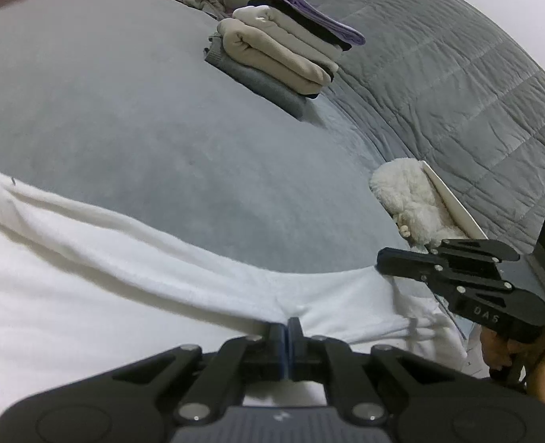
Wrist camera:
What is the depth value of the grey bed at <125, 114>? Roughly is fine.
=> Approximately 7 in
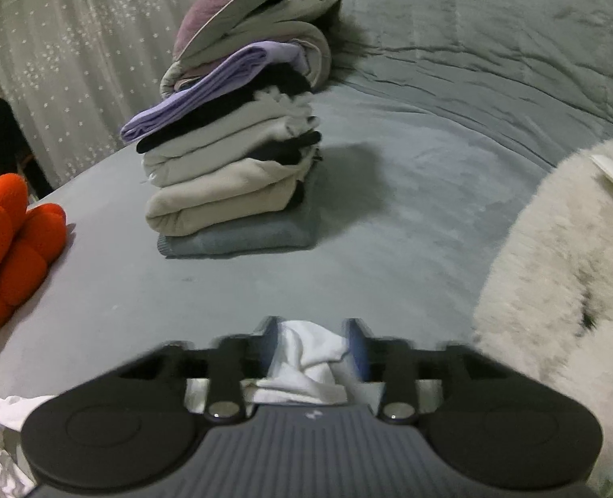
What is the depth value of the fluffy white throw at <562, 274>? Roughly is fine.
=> Approximately 5 in
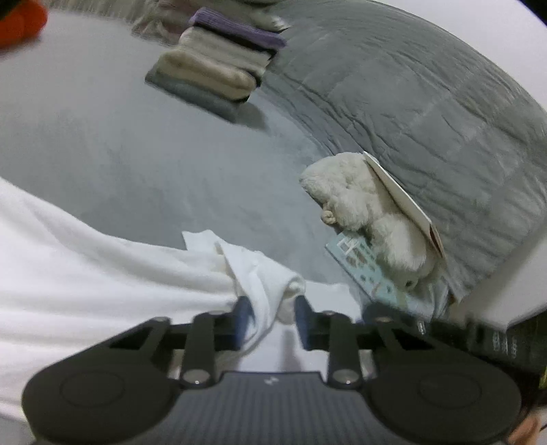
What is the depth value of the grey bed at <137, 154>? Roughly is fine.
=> Approximately 9 in
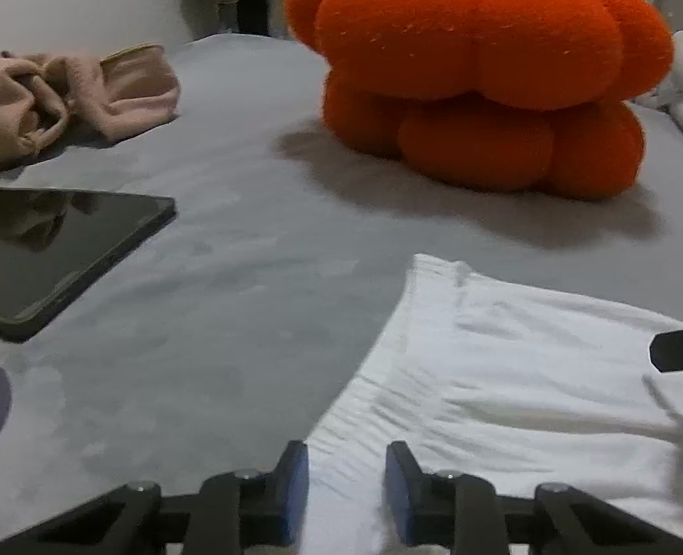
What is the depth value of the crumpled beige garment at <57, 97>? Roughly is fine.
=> Approximately 19 in
